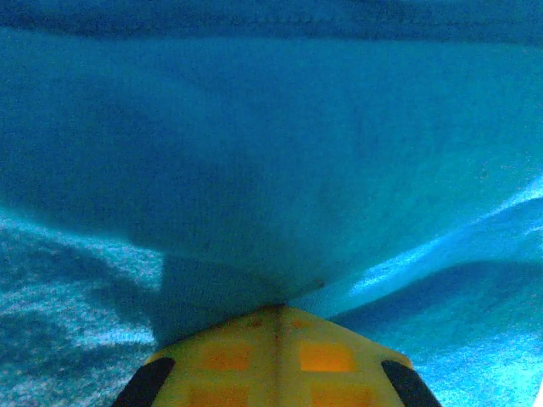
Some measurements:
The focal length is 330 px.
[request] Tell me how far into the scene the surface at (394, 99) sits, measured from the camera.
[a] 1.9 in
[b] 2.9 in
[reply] b
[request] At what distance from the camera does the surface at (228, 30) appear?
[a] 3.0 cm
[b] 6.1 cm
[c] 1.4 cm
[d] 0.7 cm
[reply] b
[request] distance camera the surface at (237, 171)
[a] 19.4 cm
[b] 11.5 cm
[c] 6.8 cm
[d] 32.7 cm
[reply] c
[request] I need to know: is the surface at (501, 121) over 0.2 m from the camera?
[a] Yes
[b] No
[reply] b
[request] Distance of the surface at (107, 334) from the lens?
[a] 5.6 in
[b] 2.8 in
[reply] b
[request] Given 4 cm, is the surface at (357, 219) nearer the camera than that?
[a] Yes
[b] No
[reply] b
